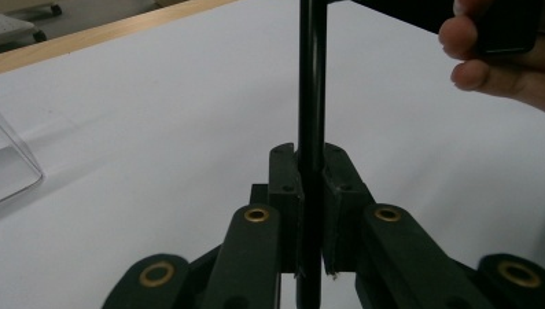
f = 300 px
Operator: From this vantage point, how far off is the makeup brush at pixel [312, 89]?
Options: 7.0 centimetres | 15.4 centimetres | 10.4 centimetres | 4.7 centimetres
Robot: 7.0 centimetres
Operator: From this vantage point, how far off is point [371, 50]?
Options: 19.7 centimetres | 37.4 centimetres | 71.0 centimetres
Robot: 37.4 centimetres
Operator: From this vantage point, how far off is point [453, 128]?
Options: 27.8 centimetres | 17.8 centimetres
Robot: 27.8 centimetres
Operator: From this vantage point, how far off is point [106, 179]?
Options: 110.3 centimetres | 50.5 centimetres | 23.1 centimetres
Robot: 23.1 centimetres
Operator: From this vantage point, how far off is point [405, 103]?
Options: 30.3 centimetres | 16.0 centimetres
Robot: 30.3 centimetres
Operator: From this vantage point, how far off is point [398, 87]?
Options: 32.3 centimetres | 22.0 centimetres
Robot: 32.3 centimetres
